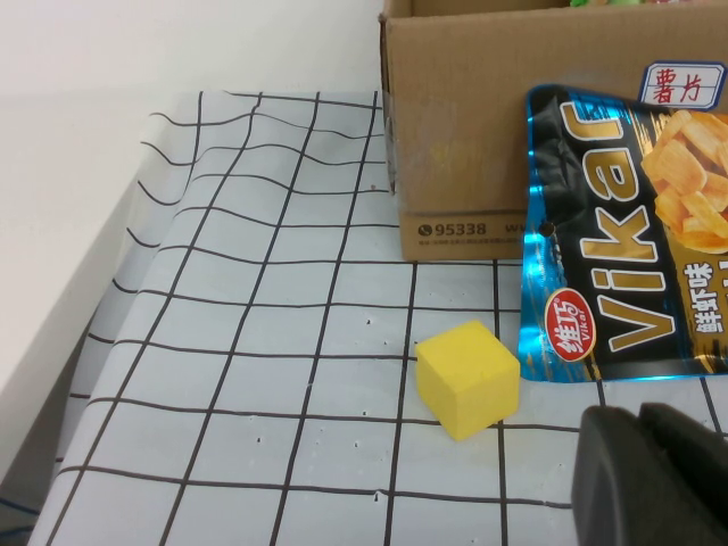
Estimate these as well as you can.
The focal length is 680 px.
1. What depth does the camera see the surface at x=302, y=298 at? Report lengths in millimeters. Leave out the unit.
431
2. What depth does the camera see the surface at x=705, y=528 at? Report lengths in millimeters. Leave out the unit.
75
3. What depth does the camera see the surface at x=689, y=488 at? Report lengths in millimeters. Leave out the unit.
85
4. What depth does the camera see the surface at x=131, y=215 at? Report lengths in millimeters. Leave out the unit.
525
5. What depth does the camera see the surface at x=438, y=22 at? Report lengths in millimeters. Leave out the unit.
332
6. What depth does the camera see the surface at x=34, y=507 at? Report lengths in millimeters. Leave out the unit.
340
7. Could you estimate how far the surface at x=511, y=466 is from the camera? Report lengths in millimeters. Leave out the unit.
323
